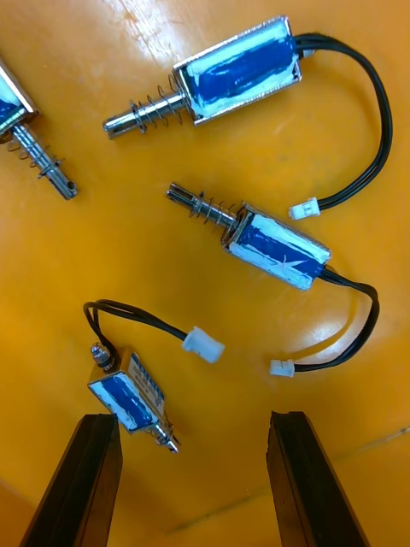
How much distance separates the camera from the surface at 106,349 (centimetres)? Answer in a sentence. Along the camera's viewing axis, the surface at 106,349 is 12.0 cm out.
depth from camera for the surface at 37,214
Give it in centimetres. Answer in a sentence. The surface at 37,214 has a depth from the camera of 10.9 cm.
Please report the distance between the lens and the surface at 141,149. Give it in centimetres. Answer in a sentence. From the lens, the surface at 141,149 is about 10.2 cm away.
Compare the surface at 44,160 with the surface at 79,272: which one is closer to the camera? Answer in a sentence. In the depth comparison of the surface at 44,160 and the surface at 79,272, the closer one is the surface at 44,160.
